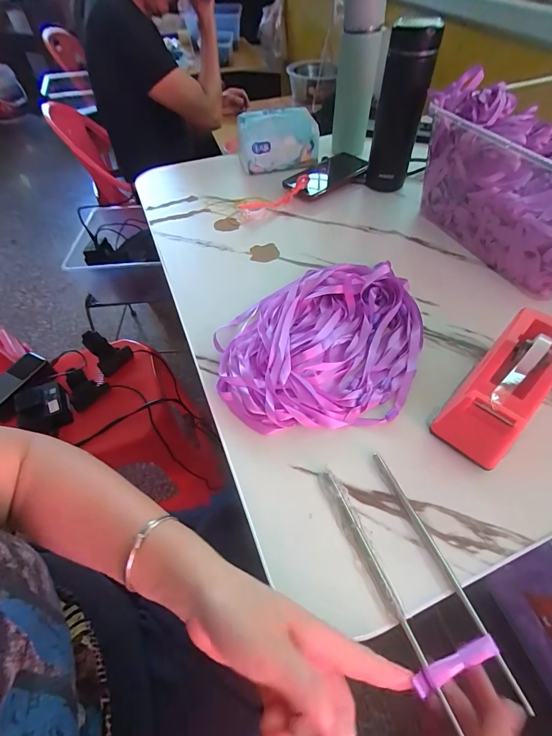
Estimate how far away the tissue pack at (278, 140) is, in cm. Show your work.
Opposite edges: (237, 139), (319, 139)
Physical span ≈ 15.4 cm
Span in the image = 319 − 237 = 82 px
Focal length ≈ 340 px
Depth = focal length × physical span / span in the image = 340 × 15.4 / 82 = 63.9 cm
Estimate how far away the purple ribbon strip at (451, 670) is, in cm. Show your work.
Opposite edges: (415, 689), (494, 642)
Physical span ≈ 6.2 cm
Span in the image = √((494 − 415)² + (689 − 642)²) = 92 px
Depth = focal length × physical span / span in the image = 340 × 6.2 / 92 = 22.9 cm
